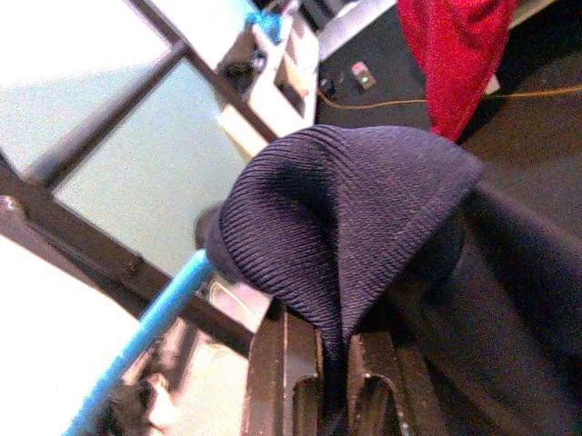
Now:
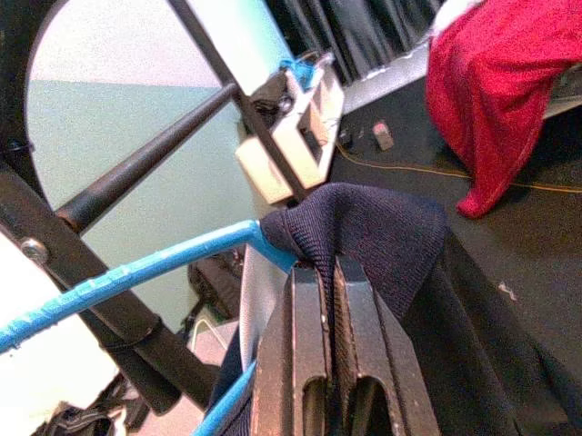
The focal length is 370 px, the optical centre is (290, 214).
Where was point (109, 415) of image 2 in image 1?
[149, 382]
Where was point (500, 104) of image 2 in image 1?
[469, 16]
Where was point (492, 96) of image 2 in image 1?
[460, 10]
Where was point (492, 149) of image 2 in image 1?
[469, 65]
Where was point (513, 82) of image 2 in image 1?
out of view
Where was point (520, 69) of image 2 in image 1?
out of view
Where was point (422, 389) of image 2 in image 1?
on the gripper
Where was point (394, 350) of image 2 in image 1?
on the gripper
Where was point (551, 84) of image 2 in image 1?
out of view
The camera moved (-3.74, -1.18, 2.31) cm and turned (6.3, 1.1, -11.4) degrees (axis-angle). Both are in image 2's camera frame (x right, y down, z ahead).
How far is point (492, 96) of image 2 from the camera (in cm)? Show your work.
Match in image 1: (460, 10)
Lens distortion: small
Without the rotation = (460, 10) rotated by (-6.3, -1.1, 11.4) degrees = (475, 96)
Shift in x = 475 - 492 = -17 px
Pixels from centre = 475 - 290 = 185 px
Depth = (focal length · move right - pixels from centre · move ahead) / shift = (370 · (-3.74) - 185 · 2.31) / (-17) = (-1383.8 - 427.35) / (-17) = -1811.15 / (-17) = 106.5 cm
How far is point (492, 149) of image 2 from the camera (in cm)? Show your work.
Match in image 1: (469, 65)
Lens distortion: small
Without the rotation = (469, 65) rotated by (-6.3, -1.1, 11.4) degrees = (476, 147)
Shift in x = 476 - 492 = -16 px
Pixels from centre = 476 - 290 = 186 px
Depth = (focal length · move right - pixels from centre · move ahead) / shift = (370 · (-3.74) - 186 · 2.31) / (-16) = (-1383.8 - 429.66) / (-16) = -1813.46 / (-16) = 113.3 cm
